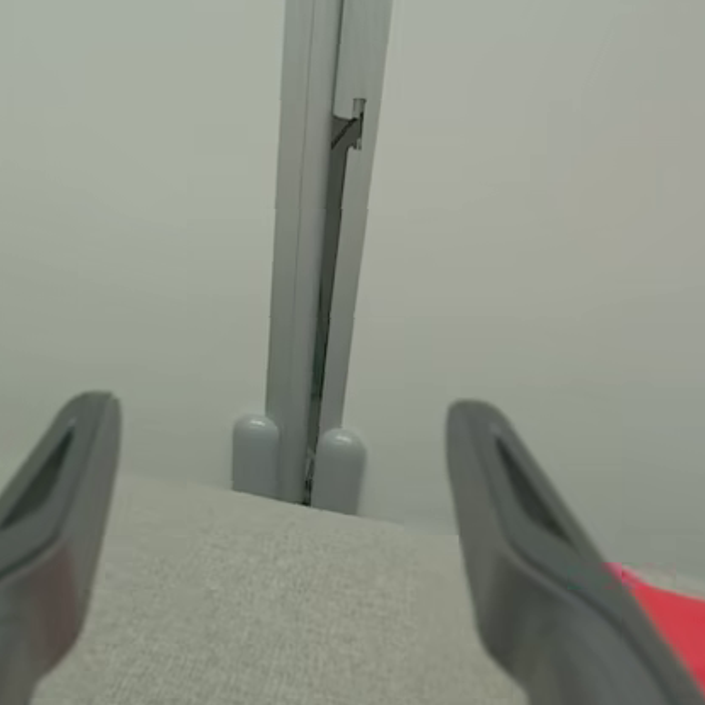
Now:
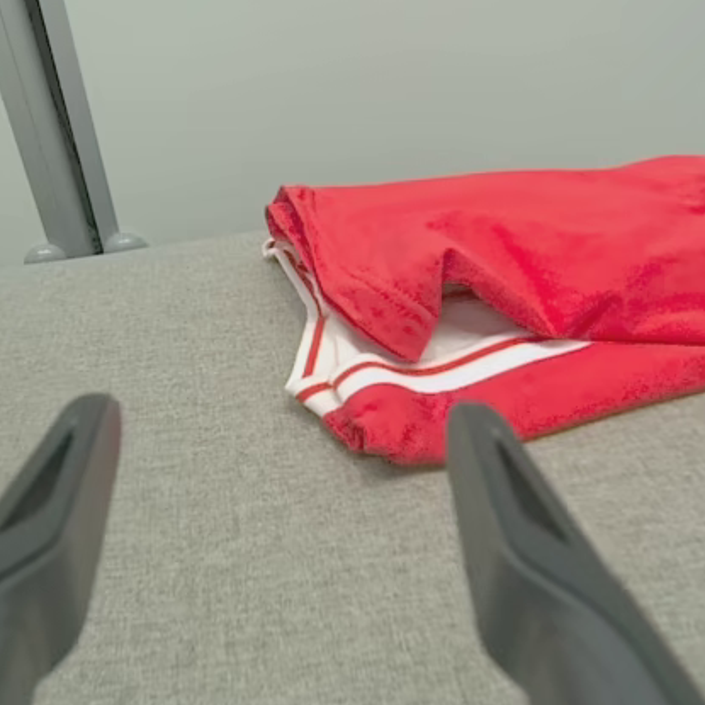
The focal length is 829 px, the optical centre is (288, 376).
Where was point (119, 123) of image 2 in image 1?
[380, 323]
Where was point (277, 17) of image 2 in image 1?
[586, 273]
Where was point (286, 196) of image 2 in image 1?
hidden
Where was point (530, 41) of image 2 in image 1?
out of view
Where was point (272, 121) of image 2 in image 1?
[542, 370]
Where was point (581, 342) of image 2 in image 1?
out of view
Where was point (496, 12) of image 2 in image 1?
out of view
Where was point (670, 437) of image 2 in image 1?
out of view
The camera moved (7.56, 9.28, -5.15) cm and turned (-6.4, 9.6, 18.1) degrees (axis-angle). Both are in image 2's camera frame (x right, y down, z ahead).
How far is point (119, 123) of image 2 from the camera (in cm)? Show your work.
Same point in image 1: (380, 323)
Lens distortion: small
With the camera's turn undone = (380, 323) rotated by (6.4, -9.6, -18.1) degrees = (207, 226)
Disparity in y = 226 - 123 = 103 px
Pixels from centre = 226 - 376 = -150 px
Depth = (focal length * move down - pixels from centre * move ahead) / disparity = (829 * 9.28 - (-150) * (-5.15)) / 103 = (7693.12 - 772.5) / 103 = 6920.62 / 103 = 67.2 cm
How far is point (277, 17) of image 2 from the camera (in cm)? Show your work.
Same point in image 1: (586, 273)
Lens distortion: small
With the camera's turn undone = (586, 273) rotated by (6.4, -9.6, -18.1) degrees = (385, 119)
Disparity in x = 385 - 277 = 108 px
Pixels from centre = 385 - 288 = 97 px
Depth = (focal length * move right - pixels from centre * move ahead) / disparity = (829 * 7.56 - 97 * (-5.15)) / 108 = (6267.24 - (-499.55)) / 108 = 6766.79 / 108 = 62.7 cm
